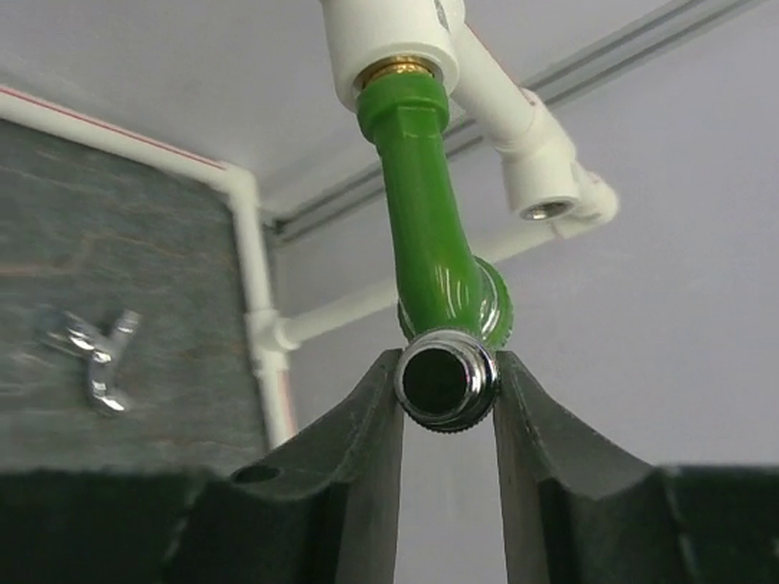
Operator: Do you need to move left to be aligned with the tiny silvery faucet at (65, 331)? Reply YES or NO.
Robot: YES
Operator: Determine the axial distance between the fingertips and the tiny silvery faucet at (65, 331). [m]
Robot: 0.17
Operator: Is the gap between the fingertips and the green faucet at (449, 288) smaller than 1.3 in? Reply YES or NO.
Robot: YES
